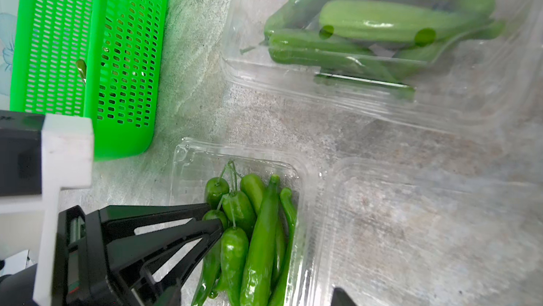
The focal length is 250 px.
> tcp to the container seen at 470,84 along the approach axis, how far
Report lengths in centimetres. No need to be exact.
10 centimetres
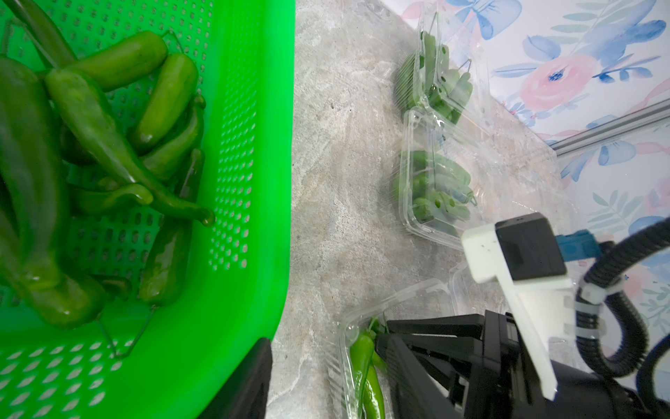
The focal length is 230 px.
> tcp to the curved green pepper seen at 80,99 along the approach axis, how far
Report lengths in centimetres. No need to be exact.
7 centimetres
